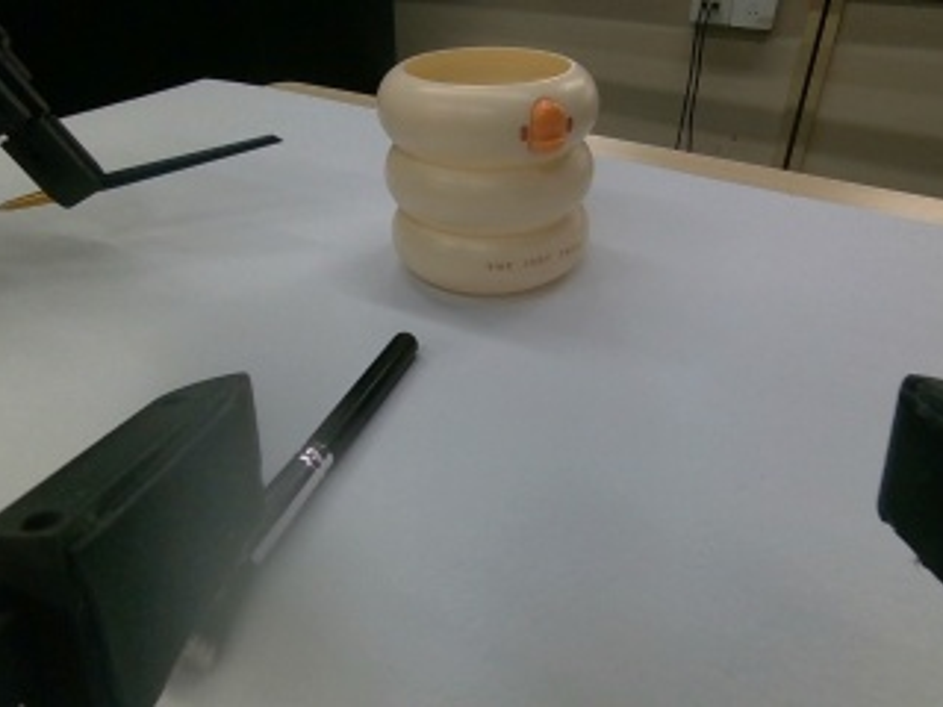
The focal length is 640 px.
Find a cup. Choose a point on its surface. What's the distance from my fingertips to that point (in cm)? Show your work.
Where the fingertips would meet: pixel (562, 388), depth ≈ 11.2 cm
Cup: pixel (487, 110), depth ≈ 25.9 cm
Ahead = object depth - fingertip depth = 25.9 - 11.2 = 14.7 cm
Right of the fingertips ≈ -1.9 cm
Down from the fingertips ≈ -10.4 cm
Distance = sqrt(ahead^2 + right^2 + down^2) = sqrt(14.7^2 + (-1.9)^2 + (-10.4)^2) = 18.1 cm
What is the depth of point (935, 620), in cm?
17.7
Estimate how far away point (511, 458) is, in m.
0.228
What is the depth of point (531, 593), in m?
0.184
